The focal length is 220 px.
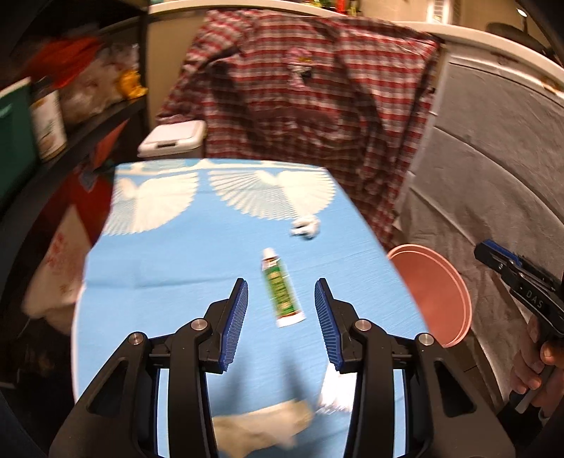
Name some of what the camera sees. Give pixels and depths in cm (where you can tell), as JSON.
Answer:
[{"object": "red plaid shirt", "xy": [310, 98], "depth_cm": 59.1}, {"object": "white lidded bin", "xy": [173, 139], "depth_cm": 52.6}, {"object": "grey padded panel", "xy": [494, 183]}, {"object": "crumpled white paper", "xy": [305, 226], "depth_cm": 34.5}, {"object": "white scrap", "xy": [336, 389], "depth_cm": 17.8}, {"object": "blue tablecloth", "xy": [169, 267], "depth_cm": 26.6}]

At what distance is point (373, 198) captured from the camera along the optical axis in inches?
27.45

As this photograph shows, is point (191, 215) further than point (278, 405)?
Yes

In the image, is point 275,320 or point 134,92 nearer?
point 275,320

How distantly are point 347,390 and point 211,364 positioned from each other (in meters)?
0.194

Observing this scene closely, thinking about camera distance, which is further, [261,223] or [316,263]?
[261,223]

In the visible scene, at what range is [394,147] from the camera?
1.678ft

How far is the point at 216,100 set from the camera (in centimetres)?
63.7

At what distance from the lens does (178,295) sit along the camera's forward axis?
0.791ft

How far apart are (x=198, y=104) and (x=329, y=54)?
463mm

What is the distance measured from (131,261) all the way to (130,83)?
0.643m

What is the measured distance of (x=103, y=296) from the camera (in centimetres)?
20.5

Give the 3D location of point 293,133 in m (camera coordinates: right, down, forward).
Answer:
(0.037, -0.326, 0.684)

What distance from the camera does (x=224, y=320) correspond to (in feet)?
0.264

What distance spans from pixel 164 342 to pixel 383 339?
0.278ft

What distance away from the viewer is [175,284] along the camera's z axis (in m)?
0.250

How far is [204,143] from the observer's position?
70.8 cm

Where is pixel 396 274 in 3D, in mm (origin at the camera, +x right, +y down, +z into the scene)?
(177, 70, 299)
